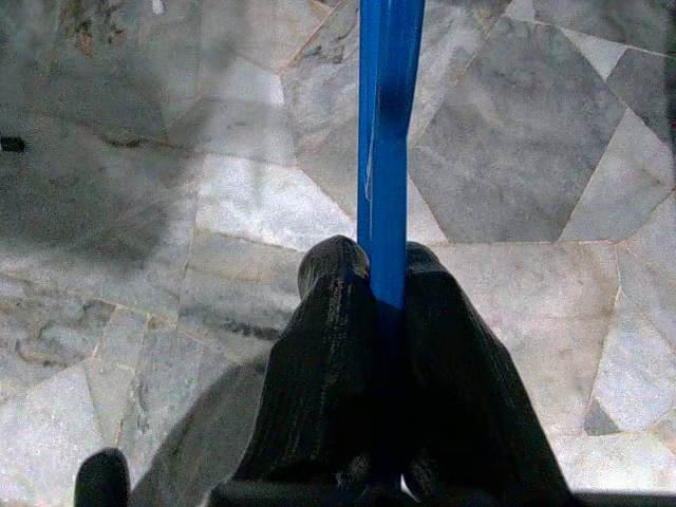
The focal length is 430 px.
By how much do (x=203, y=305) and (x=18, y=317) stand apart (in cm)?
30.0

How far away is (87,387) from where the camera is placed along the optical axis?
66.0 centimetres

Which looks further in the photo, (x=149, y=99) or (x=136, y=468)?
(x=149, y=99)

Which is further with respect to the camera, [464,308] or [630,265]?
[630,265]

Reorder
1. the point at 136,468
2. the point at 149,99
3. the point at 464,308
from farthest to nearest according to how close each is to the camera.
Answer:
1. the point at 149,99
2. the point at 136,468
3. the point at 464,308

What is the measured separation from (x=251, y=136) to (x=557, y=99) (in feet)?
1.925

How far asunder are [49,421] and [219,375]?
262mm

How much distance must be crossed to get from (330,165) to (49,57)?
611mm

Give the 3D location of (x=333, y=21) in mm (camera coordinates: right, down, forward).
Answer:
(-12, -460, 867)

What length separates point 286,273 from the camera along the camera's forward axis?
2.340 ft

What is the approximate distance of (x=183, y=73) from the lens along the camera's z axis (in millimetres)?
834

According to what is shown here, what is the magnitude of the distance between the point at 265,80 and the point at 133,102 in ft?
0.834

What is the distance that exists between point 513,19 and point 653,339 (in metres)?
0.660

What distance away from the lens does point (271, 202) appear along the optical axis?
749mm

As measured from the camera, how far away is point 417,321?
64 millimetres

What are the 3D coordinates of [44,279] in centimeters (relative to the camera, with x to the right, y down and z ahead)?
(-49.0, 5.1, 71.0)

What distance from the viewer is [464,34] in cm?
85.8

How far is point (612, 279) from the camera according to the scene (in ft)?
2.438

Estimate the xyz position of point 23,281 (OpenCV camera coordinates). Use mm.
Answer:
(-524, 54, 709)

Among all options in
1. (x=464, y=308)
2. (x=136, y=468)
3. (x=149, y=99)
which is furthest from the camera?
(x=149, y=99)

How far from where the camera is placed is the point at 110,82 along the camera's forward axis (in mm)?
829

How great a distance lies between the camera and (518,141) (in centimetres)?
79.6

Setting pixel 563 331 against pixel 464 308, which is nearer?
pixel 464 308
